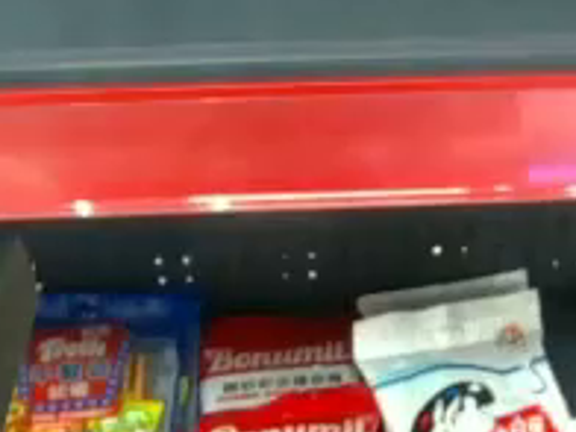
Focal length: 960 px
<question>Please tell me whether the spot at (257, 301) or the spot at (539, 189) is farther from the camera.
a. the spot at (257, 301)
b. the spot at (539, 189)</question>
<answer>a.</answer>
<question>How far do you reckon the spot at (530, 60) is from the spot at (257, 301)?
a. 0.502 meters
b. 0.781 meters
c. 1.888 meters
d. 1.214 meters</question>
<answer>a.</answer>
<question>Which is the closer of the two, the spot at (151, 371) or the spot at (533, 116)?
a. the spot at (533, 116)
b. the spot at (151, 371)</question>
<answer>a.</answer>
<question>Taking the spot at (524, 77) as the closer one, how much farther is the spot at (130, 236)?
a. 0.432 meters
b. 0.243 meters
c. 0.767 meters</question>
<answer>a.</answer>
